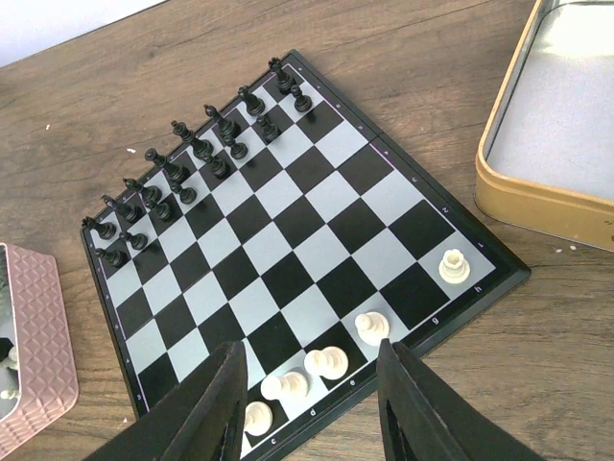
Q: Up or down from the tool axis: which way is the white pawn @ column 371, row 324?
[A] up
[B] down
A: B
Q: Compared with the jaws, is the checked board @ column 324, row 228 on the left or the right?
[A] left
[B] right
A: B
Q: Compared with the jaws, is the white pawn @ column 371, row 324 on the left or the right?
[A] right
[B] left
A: A
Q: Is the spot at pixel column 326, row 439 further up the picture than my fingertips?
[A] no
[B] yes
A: A
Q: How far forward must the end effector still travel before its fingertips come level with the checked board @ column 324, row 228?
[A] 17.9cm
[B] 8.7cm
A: A
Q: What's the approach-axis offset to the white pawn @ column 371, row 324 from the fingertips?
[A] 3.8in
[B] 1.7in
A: A
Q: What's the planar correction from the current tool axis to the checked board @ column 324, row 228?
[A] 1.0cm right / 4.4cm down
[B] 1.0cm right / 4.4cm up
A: A
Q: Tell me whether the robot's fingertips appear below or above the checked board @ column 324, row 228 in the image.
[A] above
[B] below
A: B
